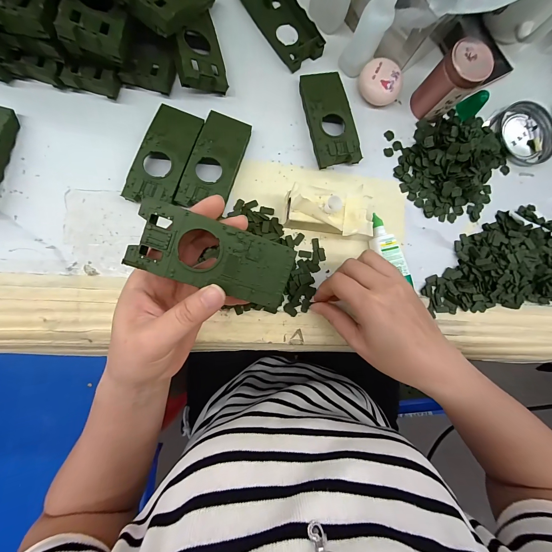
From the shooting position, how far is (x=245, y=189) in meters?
0.280

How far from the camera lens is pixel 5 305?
239 mm

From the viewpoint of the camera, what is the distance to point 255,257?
179 millimetres

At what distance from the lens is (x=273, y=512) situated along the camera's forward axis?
16.7 cm

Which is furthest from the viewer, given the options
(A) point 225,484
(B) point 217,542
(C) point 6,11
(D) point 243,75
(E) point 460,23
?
(E) point 460,23

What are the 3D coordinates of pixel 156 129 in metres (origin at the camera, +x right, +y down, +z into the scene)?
(-0.118, -0.145, 0.258)

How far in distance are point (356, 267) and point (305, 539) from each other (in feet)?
0.637

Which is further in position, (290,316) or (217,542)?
(290,316)

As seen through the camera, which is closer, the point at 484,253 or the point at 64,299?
the point at 64,299

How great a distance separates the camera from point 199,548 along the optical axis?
149 millimetres

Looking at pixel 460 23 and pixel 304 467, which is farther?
pixel 460 23

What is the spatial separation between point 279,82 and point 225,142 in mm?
104

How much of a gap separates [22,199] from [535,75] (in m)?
0.627

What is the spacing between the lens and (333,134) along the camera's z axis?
0.908 ft

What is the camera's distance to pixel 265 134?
0.944 ft

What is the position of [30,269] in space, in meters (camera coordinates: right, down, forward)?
(-0.234, -0.006, 0.249)

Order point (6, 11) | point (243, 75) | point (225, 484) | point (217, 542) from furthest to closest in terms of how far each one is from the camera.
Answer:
point (243, 75) → point (6, 11) → point (225, 484) → point (217, 542)

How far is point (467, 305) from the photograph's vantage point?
0.295 metres

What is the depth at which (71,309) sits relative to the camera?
0.244 meters

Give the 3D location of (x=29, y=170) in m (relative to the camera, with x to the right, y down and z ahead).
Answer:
(-0.242, -0.104, 0.256)

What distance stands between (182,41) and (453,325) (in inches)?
16.00

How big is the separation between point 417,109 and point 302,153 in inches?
5.97

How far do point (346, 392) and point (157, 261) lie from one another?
0.309m
